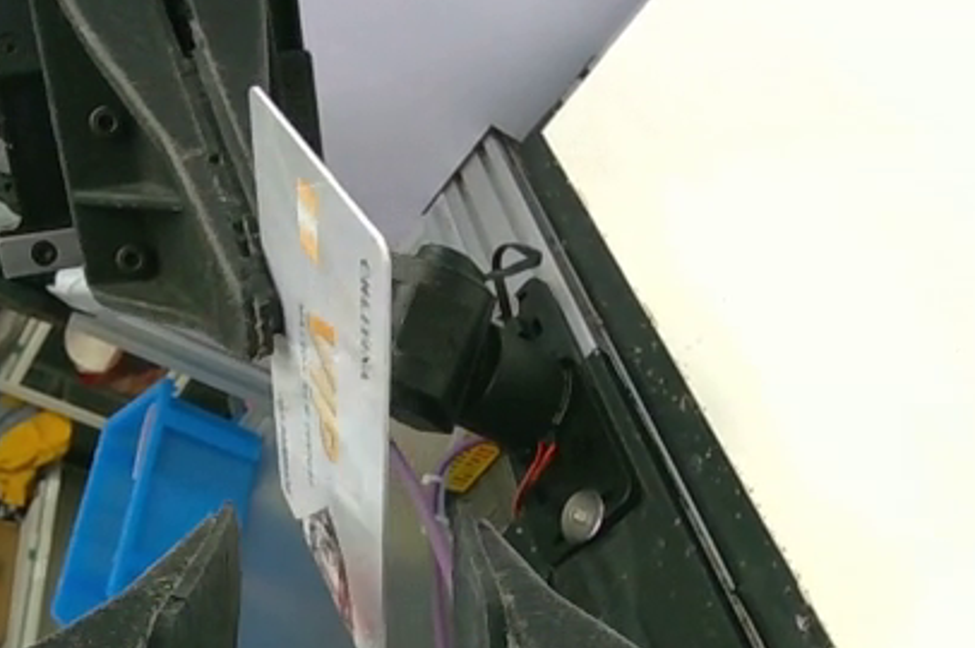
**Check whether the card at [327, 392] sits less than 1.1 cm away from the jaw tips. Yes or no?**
no

